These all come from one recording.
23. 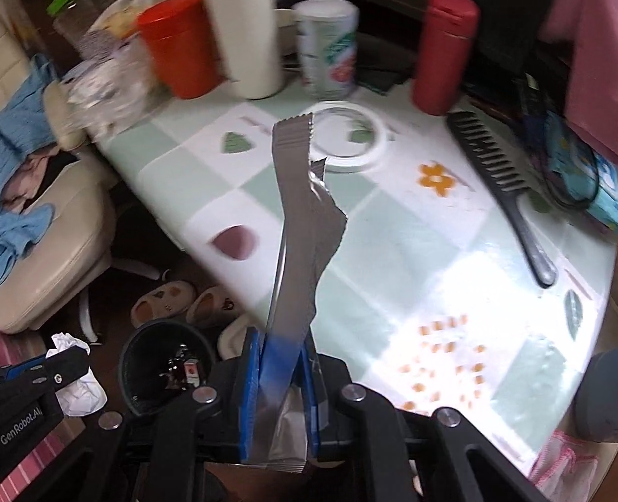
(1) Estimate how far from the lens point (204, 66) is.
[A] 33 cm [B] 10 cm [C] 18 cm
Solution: [A] 33 cm
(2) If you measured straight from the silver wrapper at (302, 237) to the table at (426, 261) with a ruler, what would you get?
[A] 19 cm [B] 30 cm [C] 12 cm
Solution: [A] 19 cm
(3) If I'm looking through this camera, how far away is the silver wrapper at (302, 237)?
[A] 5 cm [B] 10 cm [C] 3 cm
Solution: [B] 10 cm
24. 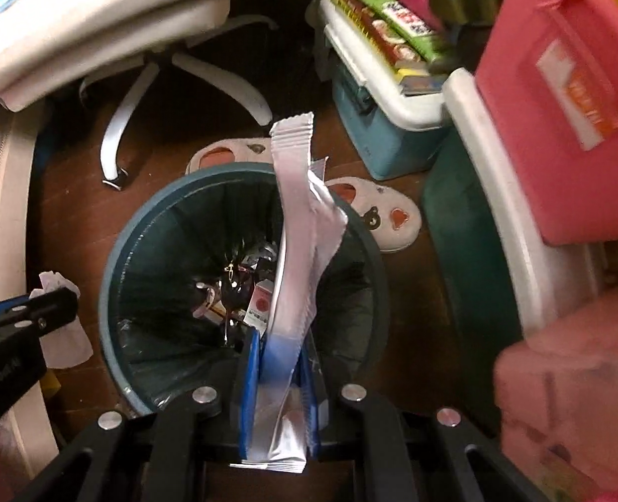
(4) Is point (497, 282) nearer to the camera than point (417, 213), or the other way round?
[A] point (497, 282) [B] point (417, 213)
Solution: [A] point (497, 282)
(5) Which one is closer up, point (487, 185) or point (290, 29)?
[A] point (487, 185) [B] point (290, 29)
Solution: [A] point (487, 185)
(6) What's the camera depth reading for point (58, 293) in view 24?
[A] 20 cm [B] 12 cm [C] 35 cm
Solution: [B] 12 cm
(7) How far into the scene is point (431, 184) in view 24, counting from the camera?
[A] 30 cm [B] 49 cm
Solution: [B] 49 cm
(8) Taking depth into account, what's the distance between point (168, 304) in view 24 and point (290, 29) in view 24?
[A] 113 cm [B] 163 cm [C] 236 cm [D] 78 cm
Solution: [D] 78 cm
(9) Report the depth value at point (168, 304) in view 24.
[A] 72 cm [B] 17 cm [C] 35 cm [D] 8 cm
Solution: [C] 35 cm
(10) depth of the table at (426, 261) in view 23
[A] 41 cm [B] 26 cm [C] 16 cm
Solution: [B] 26 cm
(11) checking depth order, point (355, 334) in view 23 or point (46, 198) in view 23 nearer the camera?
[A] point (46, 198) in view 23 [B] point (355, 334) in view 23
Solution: [B] point (355, 334) in view 23
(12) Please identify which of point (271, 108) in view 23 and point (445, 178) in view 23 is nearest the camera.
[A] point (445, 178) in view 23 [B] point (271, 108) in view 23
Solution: [A] point (445, 178) in view 23
